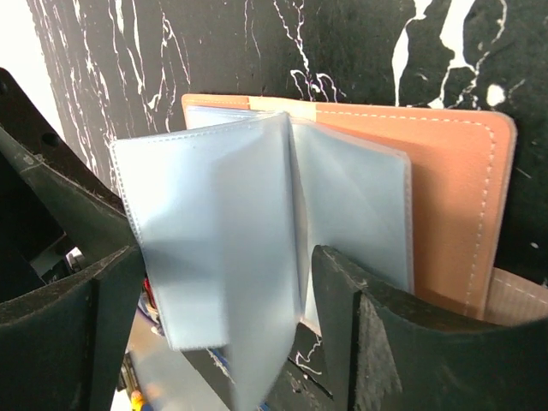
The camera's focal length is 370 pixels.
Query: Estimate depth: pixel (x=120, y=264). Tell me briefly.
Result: I'd say 4.7 inches.
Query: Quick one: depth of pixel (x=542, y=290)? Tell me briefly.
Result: It's roughly 3.8 inches from the lens.
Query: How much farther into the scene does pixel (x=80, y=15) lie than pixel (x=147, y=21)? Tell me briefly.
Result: by 3.8 inches
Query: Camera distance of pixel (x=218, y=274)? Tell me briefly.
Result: The camera is 5.5 inches from pixel (x=218, y=274).
